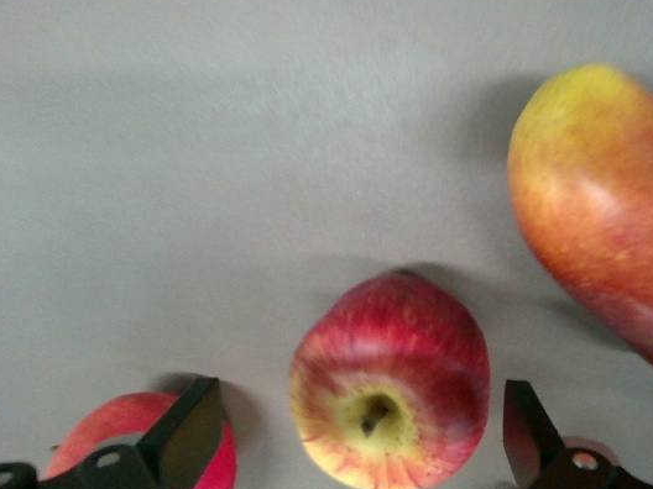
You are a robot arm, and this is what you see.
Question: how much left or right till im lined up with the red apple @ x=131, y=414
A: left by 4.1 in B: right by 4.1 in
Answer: A: left by 4.1 in

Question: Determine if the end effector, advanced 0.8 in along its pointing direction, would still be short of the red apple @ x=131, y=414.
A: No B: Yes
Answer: B: Yes

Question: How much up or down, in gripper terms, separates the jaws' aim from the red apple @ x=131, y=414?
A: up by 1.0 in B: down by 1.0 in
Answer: B: down by 1.0 in

